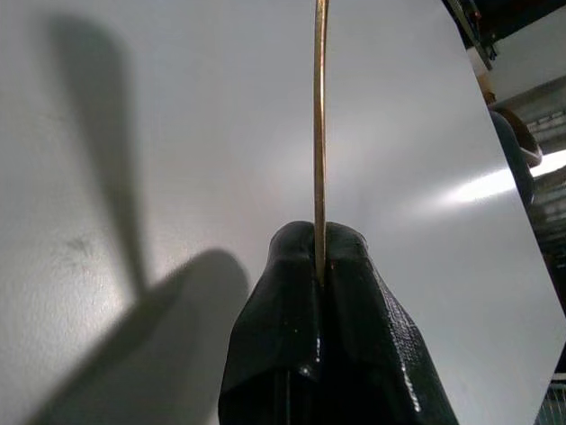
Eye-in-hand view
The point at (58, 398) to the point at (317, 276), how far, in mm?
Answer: Estimated: 57 mm.
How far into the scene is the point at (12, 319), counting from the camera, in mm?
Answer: Maybe 71 mm.
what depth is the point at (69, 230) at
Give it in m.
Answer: It's 0.083 m away.
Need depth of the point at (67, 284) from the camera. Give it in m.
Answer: It's about 0.079 m away.
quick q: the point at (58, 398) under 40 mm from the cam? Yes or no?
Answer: No.
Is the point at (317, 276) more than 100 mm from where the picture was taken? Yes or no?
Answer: No.
